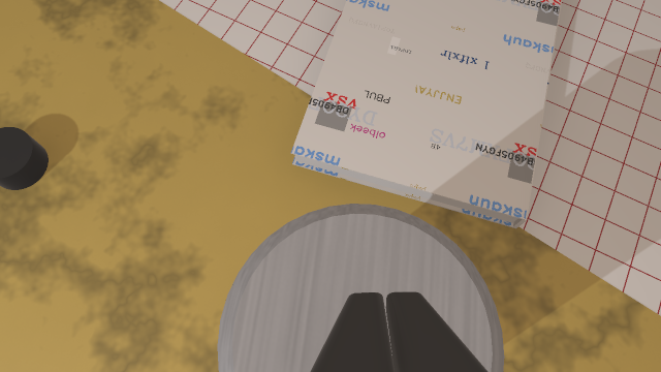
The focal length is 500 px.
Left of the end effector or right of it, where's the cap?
left

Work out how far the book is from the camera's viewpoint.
10.1 inches

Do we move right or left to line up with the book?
right

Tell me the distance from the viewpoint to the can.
4.6 inches

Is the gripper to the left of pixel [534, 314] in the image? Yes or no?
yes

